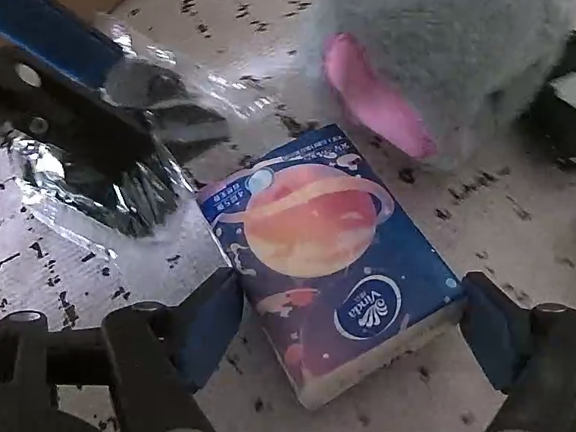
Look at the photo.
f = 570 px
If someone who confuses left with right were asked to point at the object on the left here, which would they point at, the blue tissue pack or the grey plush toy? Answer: the grey plush toy
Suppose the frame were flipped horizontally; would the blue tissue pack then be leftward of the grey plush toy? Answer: no
